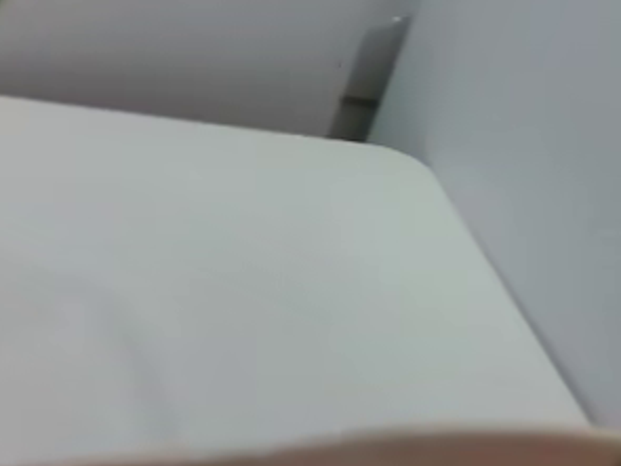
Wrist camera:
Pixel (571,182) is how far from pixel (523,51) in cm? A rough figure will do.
8 centimetres.
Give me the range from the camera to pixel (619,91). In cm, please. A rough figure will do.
59 centimetres.
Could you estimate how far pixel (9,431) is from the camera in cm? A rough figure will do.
45 centimetres.
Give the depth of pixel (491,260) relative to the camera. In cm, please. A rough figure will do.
66 centimetres.
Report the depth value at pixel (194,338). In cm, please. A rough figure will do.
53 centimetres.
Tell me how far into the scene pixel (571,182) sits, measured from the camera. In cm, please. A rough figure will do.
62 centimetres.
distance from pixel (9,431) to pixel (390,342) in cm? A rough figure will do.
18 centimetres.
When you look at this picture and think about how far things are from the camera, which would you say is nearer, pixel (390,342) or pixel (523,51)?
Pixel (390,342).
